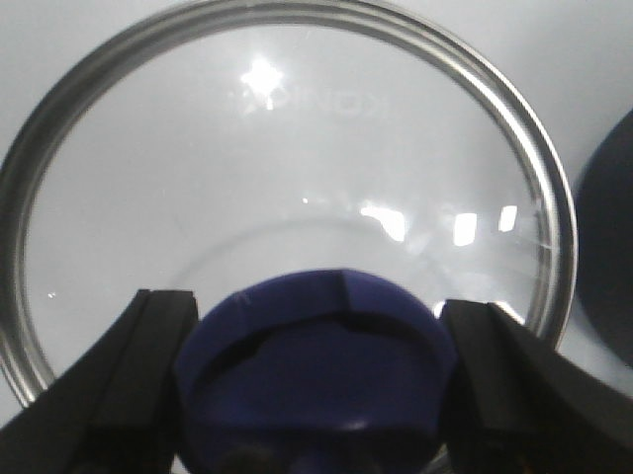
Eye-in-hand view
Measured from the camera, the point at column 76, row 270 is 23 cm away.
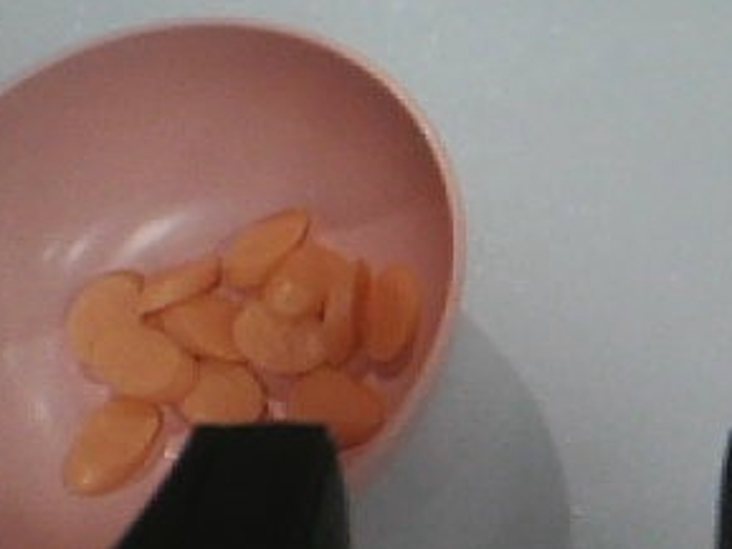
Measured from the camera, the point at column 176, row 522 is 10 cm away.
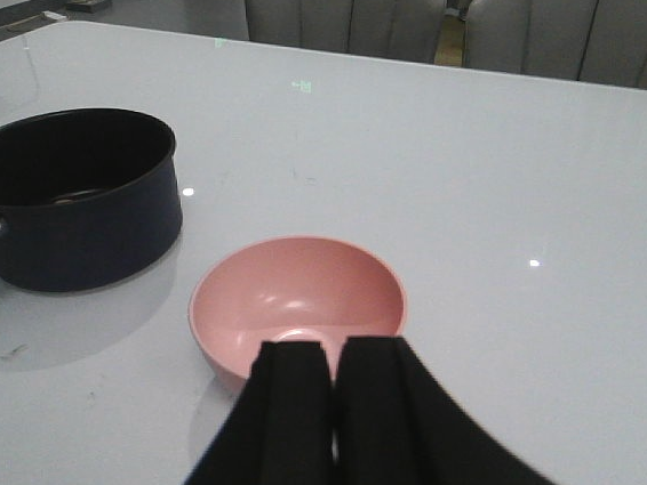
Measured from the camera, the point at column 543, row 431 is 34 cm away.
